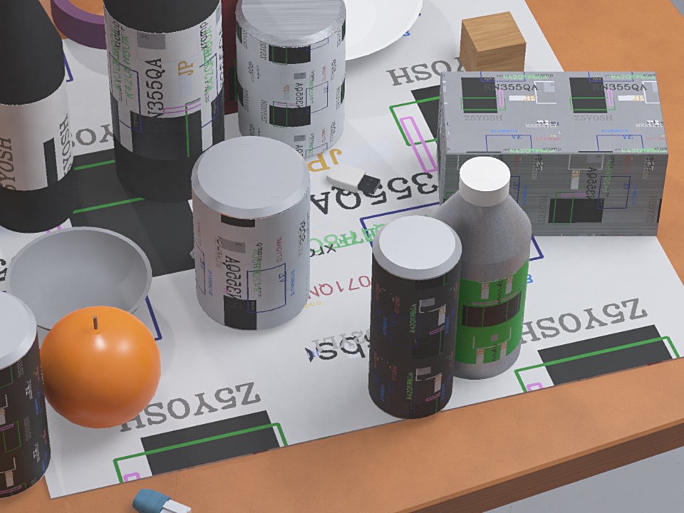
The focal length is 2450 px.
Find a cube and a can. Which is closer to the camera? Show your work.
Cube: at (492, 44), depth ≈ 172.8 cm
Can: at (251, 232), depth ≈ 151.2 cm
Compare the depths: 151.2 < 172.8
Closer to the camera: can
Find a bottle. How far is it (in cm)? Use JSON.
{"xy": [488, 268], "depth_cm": 148.2}
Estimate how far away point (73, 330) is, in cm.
148.6
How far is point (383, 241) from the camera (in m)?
1.450
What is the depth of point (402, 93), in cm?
174.5
